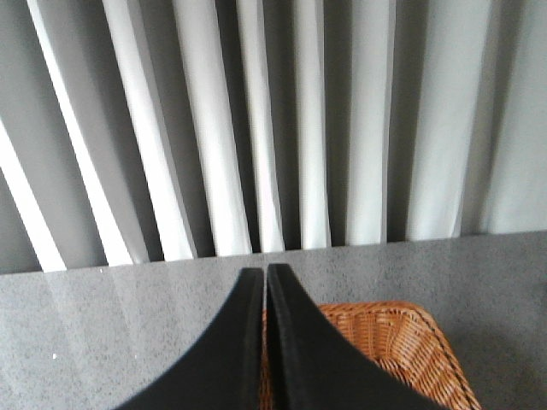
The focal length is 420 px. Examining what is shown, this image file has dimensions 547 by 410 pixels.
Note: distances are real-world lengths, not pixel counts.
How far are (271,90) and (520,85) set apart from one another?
0.365 meters

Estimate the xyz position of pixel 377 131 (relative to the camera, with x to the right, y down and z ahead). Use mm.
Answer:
(152, -80, 615)

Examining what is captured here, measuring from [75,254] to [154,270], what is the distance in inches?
5.47

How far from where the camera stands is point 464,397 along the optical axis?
1.245ft

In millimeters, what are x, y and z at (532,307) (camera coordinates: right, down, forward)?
(346, 163, 565)

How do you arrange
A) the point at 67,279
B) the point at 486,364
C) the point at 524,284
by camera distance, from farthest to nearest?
the point at 67,279
the point at 524,284
the point at 486,364

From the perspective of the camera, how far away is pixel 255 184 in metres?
0.664

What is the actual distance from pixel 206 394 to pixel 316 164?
1.932ft

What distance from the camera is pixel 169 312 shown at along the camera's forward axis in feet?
1.996

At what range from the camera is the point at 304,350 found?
71 mm

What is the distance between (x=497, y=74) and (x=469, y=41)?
0.342ft

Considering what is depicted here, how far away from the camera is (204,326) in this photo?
1.895ft

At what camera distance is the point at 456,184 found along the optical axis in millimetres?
661

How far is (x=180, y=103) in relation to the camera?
62.9 cm

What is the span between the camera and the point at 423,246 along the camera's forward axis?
706mm

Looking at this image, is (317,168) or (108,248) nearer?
(317,168)

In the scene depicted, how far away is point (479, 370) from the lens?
0.482 meters

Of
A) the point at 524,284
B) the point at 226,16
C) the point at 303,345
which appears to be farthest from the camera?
the point at 524,284

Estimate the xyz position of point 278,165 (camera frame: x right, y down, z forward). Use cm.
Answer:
(0.7, -3.3, 65.4)

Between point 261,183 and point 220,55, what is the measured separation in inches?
7.86

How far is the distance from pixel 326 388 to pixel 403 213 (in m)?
0.700

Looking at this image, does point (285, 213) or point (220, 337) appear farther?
point (285, 213)
